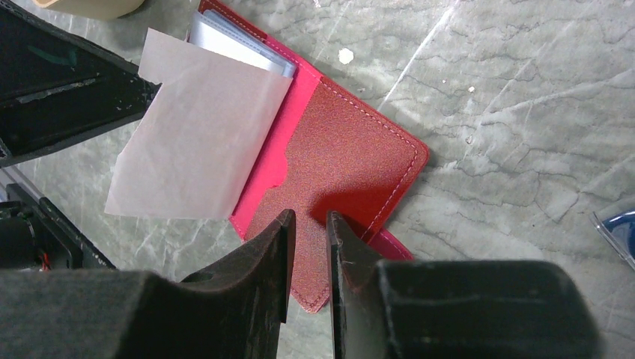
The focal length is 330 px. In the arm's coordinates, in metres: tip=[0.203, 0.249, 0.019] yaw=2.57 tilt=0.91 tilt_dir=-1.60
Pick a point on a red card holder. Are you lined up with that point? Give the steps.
Red card holder: at (340, 164)
Where the gripper would land, going straight down: (321, 214)
Error right in the image ≈ 0.010 m
Error up in the image ≈ 0.025 m
Image right, in the arm's axes = (cos(yaw), sin(yaw)) = (cos(2.57), sin(2.57)) = (-0.841, 0.541)
Image up, in the arm's axes = (-sin(yaw), cos(yaw)) = (-0.541, -0.841)
Move = error right × image right + error up × image up = 0.010 × (-0.841, 0.541) + 0.025 × (-0.541, -0.841) = (-0.022, -0.016) m
Target = tip + move = (0.203, 0.249) + (-0.022, -0.016) = (0.181, 0.233) m
Distance to move = √((-0.022)² + (-0.016)²) = 0.027 m
Lined up (within 0.02 m)? 0.027 ≥ 0.02, so no
